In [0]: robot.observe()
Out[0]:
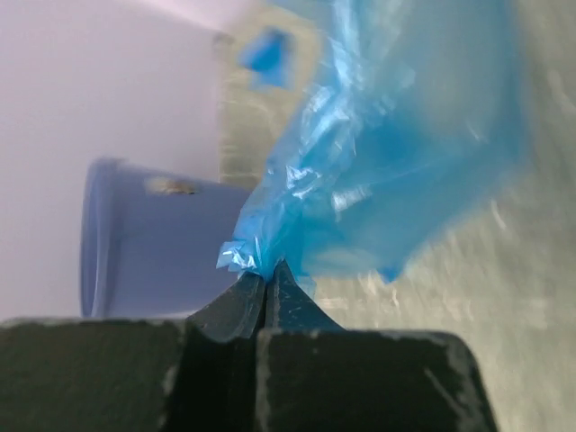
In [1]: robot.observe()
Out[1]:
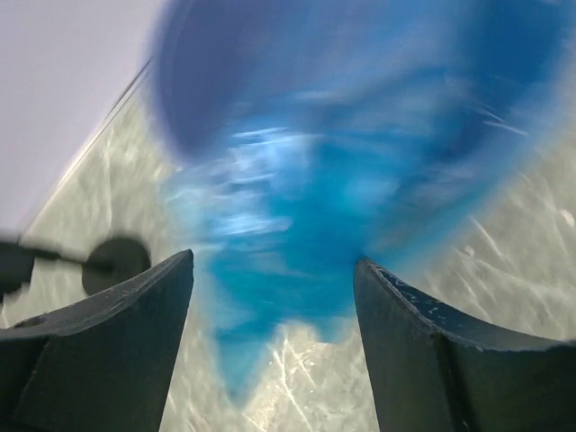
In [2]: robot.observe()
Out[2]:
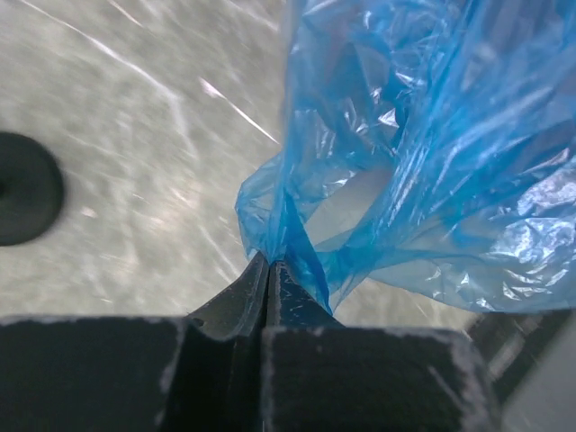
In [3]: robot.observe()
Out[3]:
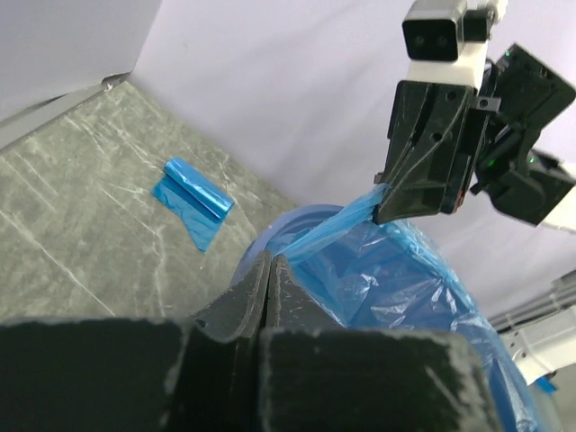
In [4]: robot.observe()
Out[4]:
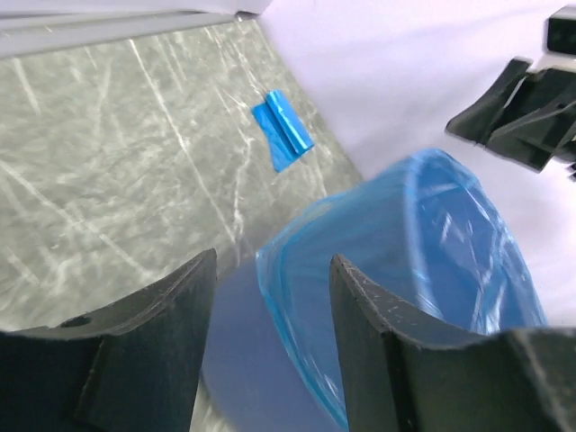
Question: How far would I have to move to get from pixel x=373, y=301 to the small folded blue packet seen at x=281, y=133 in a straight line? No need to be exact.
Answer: 22 inches

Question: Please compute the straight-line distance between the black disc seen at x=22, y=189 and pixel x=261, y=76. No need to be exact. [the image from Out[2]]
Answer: 10 inches

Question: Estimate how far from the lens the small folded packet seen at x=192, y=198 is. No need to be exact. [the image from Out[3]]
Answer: 22 inches

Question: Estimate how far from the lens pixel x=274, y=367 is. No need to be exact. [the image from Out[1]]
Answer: 16 inches

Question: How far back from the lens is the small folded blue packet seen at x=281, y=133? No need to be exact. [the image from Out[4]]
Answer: 24 inches

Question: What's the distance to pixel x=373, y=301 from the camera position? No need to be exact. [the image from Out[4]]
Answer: 4 inches

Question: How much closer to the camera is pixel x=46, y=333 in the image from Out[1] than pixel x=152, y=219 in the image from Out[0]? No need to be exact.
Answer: 15 inches

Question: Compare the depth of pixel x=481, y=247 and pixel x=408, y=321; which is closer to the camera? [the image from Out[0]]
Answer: pixel x=481, y=247

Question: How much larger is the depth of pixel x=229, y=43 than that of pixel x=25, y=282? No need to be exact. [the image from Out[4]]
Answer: 13 inches

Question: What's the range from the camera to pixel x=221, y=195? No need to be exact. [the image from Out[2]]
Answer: 15 inches

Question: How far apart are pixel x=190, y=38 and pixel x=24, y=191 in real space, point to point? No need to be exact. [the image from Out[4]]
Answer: 14 inches

